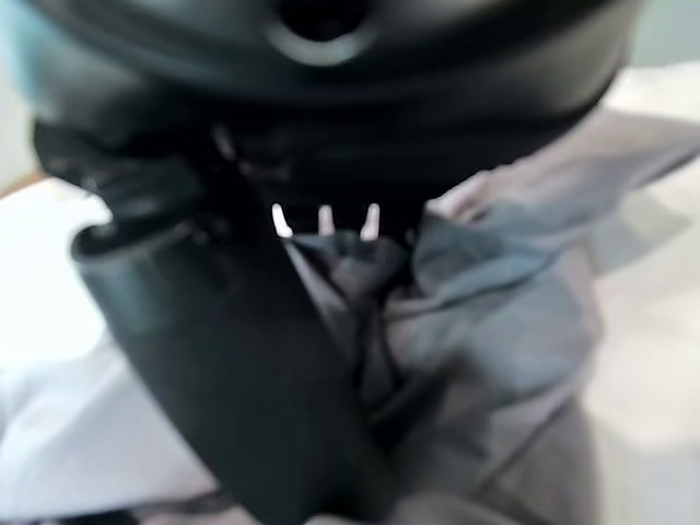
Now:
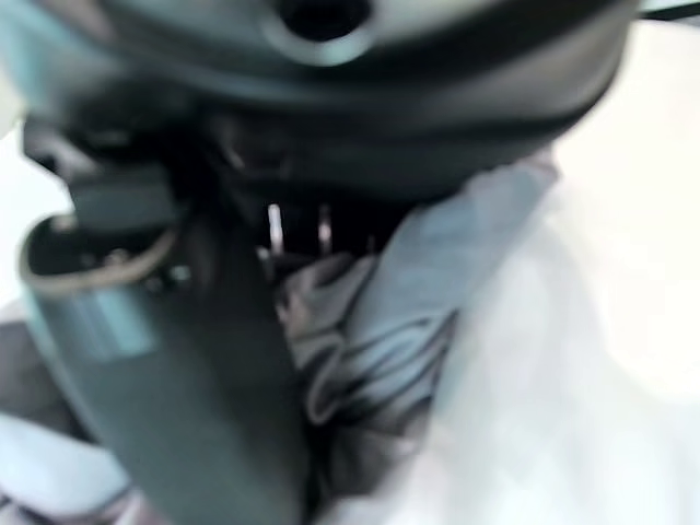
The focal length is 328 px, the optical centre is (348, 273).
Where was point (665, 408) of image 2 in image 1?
out of view
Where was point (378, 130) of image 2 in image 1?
on the gripper
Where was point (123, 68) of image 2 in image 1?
on the gripper
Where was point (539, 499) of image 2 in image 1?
out of view
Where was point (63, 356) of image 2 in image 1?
moved
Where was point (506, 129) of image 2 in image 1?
on the gripper
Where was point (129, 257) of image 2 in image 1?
on the gripper
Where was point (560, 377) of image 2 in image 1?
out of view
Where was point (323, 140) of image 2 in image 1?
on the gripper
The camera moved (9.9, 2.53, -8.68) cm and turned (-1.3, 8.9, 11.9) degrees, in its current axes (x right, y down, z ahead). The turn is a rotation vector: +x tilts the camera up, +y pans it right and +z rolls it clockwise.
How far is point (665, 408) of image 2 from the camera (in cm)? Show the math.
In image 1: out of view, so can't triangulate
Estimated depth ~ 15.3 cm
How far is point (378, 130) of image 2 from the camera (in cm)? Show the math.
In image 1: it moves with the camera, so can't triangulate
Estimated depth ~ 7.2 cm
